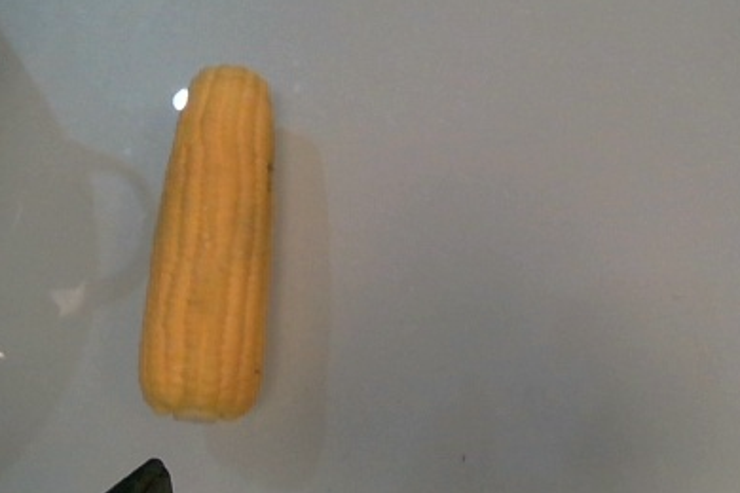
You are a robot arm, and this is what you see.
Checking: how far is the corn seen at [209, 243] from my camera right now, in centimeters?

It's roughly 30.6 cm from the lens.

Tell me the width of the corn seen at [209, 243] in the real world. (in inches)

The corn seen at [209, 243]: about 1.9 in.

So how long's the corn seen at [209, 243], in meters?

It's 0.157 m long.

